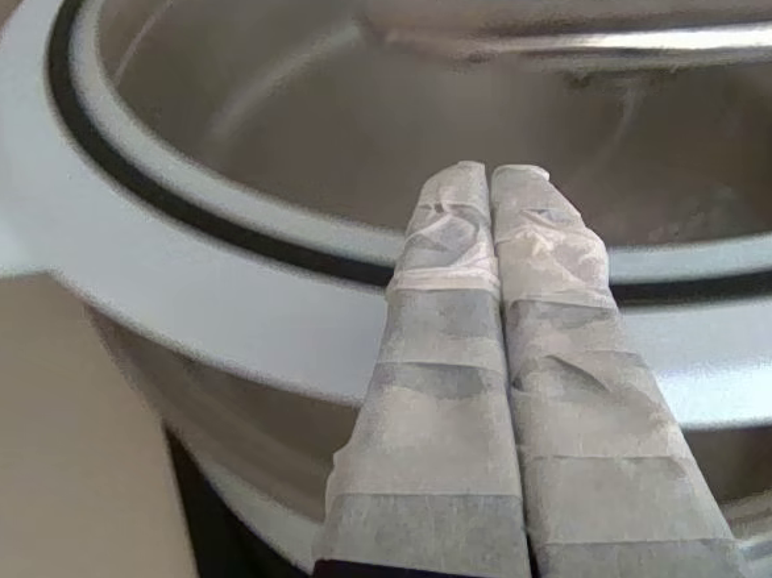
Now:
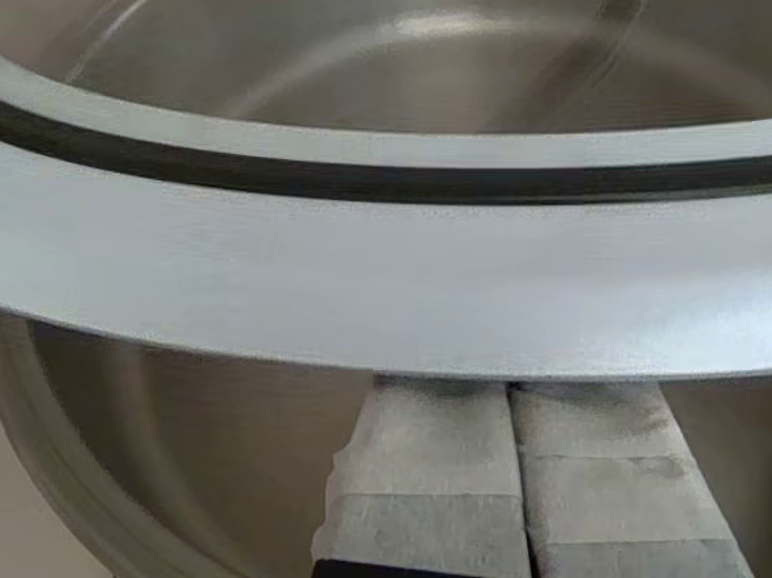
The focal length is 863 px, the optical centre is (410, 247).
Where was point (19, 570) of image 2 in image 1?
[89, 485]
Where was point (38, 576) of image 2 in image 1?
[107, 490]
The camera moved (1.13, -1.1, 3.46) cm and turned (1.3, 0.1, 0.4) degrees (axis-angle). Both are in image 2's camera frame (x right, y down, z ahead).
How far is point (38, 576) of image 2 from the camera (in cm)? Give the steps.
Match in image 1: (107, 490)
Lens distortion: small
Corrected for the turn = (107, 490) rotated by (-1.3, -0.1, -0.4) degrees = (105, 514)
Shift in x = 105 - 38 = 67 px
Pixels from centre = 105 - 410 = -305 px
Depth = (focal length · move right - pixels from centre · move ahead) / shift = (863 · 1.13 - (-305) · 3.46) / 67 = (975.19 - (-1055.3)) / 67 = 2030.49 / 67 = 30.3 cm
